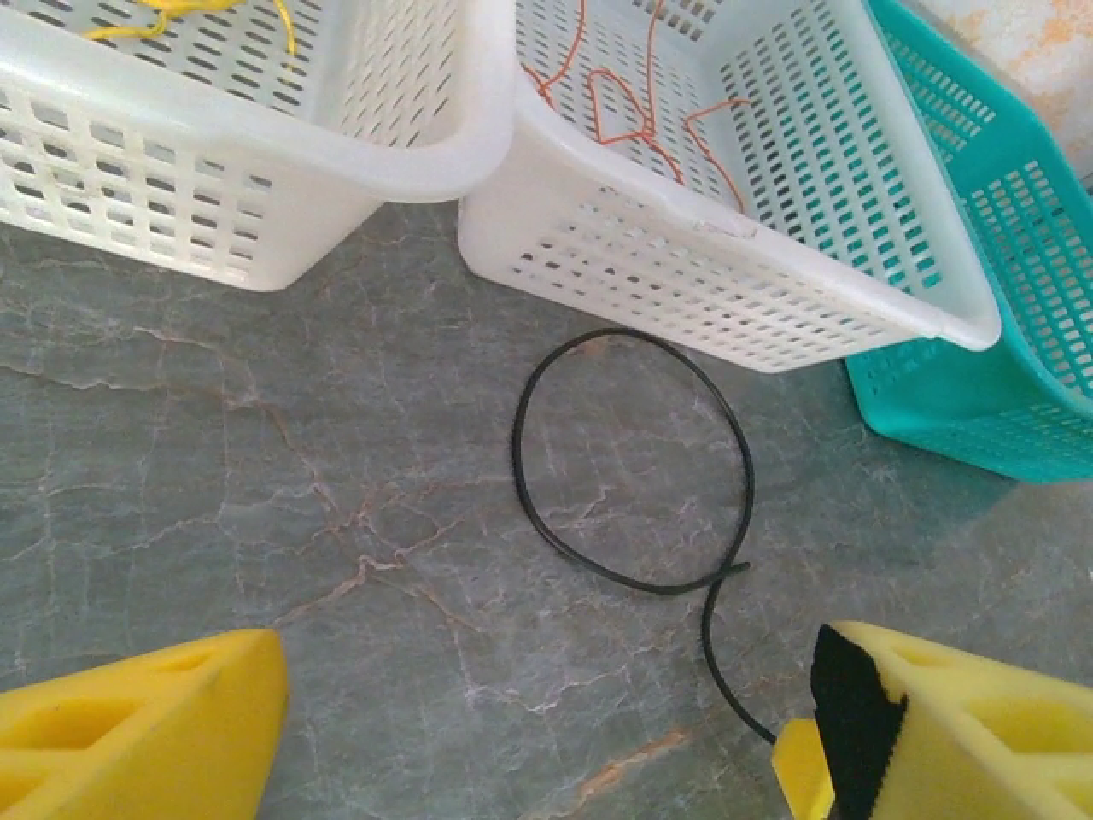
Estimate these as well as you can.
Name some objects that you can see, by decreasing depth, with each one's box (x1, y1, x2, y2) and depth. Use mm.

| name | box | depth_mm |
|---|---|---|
| white plastic basket | [459, 0, 1001, 372] | 388 |
| teal plastic basket | [847, 0, 1093, 482] | 323 |
| white plastic basket | [0, 0, 516, 290] | 130 |

